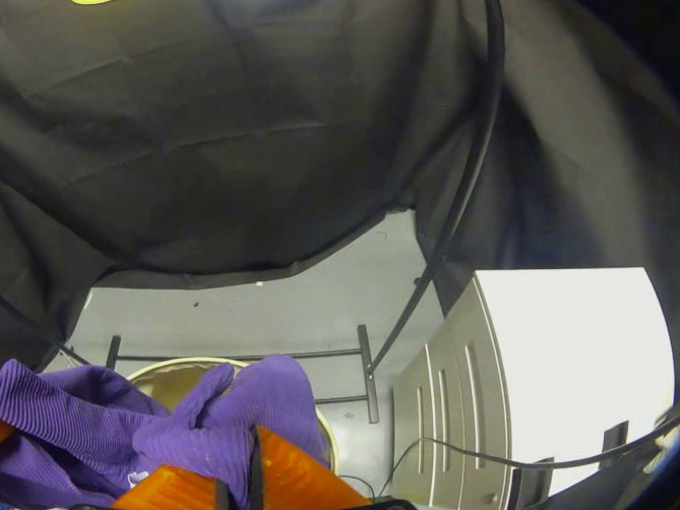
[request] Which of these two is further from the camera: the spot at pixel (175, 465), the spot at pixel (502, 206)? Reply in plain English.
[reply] That would be the spot at pixel (502, 206).
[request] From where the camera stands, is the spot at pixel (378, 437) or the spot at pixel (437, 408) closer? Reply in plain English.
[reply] It's the spot at pixel (437, 408).
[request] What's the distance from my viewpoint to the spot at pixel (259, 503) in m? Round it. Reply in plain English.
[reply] About 0.07 m.
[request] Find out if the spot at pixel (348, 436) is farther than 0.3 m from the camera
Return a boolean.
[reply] true
